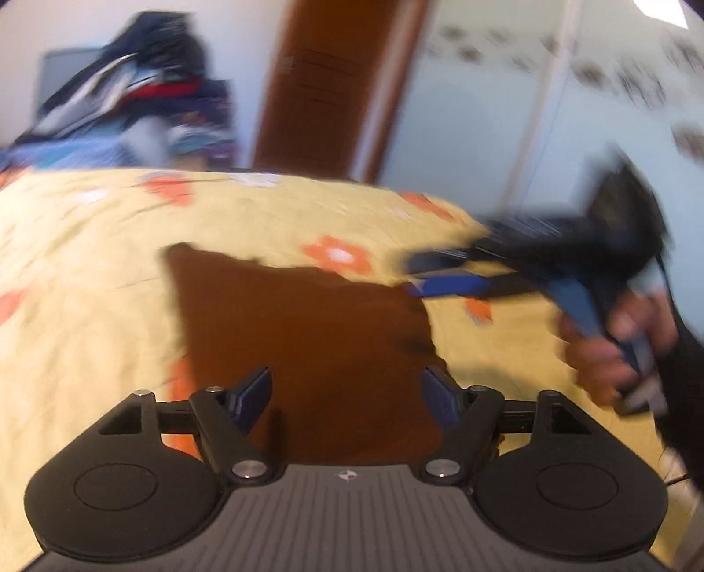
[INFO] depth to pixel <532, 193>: 88.0 cm.
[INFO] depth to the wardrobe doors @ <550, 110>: 76.6 cm.
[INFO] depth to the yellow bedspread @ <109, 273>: 28.6 cm.
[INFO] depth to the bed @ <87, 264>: 28.2 cm.
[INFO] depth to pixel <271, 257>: 40.4 cm.
